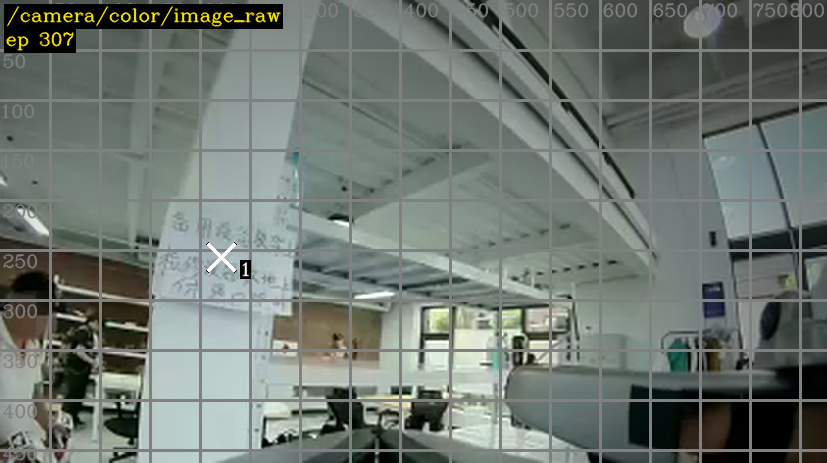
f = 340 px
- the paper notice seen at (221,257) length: 287mm
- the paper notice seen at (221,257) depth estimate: 692mm
